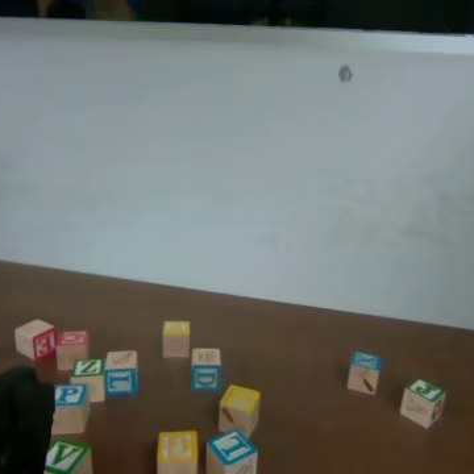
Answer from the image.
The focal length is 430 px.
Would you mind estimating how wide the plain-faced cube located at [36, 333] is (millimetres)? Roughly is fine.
~42 mm
